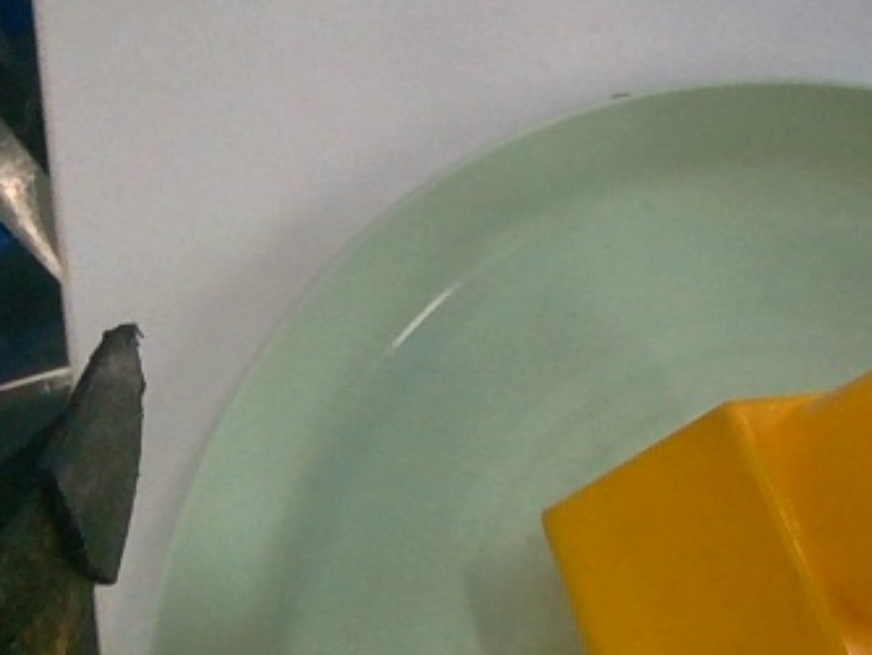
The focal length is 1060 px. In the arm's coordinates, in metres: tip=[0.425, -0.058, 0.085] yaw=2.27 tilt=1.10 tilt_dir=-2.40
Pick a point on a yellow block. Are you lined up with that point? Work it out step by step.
Yellow block: pixel (815, 617)
Spot straight below the gripper: (566, 562)
Offset right in the image: about 0.026 m
Offset up in the image: about -0.013 m
Image right, in the arm's axes = (cos(yaw), sin(yaw)) = (cos(2.27), sin(2.27)) = (-0.644, 0.765)
Image up, in the arm's axes = (-sin(yaw), cos(yaw)) = (-0.765, -0.644)
Move = offset right * image right + offset up * image up = 0.026 * (-0.644, 0.765) + (-0.013) * (-0.765, -0.644) = (-0.007, 0.028) m
New position = tip + move = (0.425, -0.058) + (-0.007, 0.028) = (0.418, -0.030) m
Distance to move = sqrt((-0.007)^2 + 0.028^2) = 0.029 m
Lined up (within 0.02 m)? 0.029 >= 0.02, so no
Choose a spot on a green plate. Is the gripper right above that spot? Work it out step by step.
Green plate: pixel (391, 598)
Spot straight below the gripper: (566, 562)
Offset right in the image: about -0.026 m
Offset up in the image: about 0.000 m
Image right, in the arm's axes = (cos(yaw), sin(yaw)) = (cos(2.27), sin(2.27)) = (-0.644, 0.765)
Image up, in the arm's axes = (-sin(yaw), cos(yaw)) = (-0.765, -0.644)
Move = offset right * image right + offset up * image up = -0.026 * (-0.644, 0.765) + 0.000 * (-0.765, -0.644) = (0.017, -0.020) m
New position = tip + move = (0.425, -0.058) + (0.017, -0.020) = (0.442, -0.078) m
Distance to move = sqrt(0.017^2 + (-0.020)^2) = 0.026 m
Lined up (within 0.02 m)? 0.026 >= 0.02, so no
